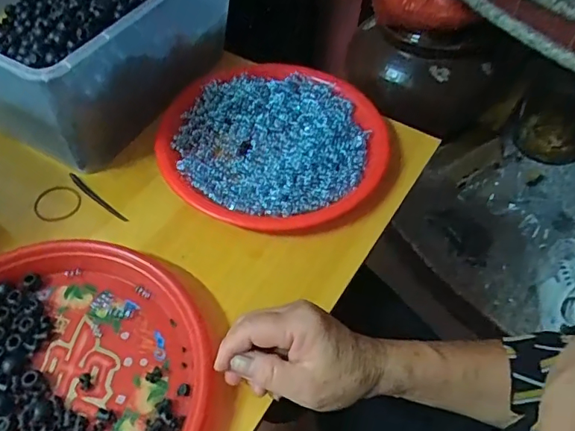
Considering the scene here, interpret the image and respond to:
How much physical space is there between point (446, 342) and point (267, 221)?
17.8 centimetres

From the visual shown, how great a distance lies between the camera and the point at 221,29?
0.582 metres

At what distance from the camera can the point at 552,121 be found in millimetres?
1260

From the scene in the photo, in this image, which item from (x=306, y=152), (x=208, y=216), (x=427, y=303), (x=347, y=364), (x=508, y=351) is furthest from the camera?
(x=427, y=303)

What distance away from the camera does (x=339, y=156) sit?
1.672ft

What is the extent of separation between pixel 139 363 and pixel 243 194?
0.179 m

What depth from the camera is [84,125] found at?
46.3 cm

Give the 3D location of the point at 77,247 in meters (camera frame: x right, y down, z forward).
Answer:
(-0.176, 0.027, 0.418)

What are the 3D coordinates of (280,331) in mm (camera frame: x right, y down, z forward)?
(-5, 78, 345)

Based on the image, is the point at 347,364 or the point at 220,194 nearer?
the point at 347,364

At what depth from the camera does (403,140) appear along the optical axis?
55.8 cm

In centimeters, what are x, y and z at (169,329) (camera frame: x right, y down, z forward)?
(-9.5, 9.2, 40.8)

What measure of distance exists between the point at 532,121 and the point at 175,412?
125.0 cm

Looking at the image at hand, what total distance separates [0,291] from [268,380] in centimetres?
23.6

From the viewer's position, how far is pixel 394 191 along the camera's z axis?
50.3cm

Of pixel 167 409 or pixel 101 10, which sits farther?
pixel 101 10

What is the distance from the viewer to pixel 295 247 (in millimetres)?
473

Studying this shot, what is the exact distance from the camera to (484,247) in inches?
41.10

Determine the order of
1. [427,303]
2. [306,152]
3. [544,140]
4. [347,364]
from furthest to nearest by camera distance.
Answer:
[544,140] > [427,303] > [306,152] > [347,364]

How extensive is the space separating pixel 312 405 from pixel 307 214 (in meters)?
0.179

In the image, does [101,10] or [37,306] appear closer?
[37,306]

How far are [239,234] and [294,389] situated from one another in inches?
6.11

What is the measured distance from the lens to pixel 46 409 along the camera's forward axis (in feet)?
1.168
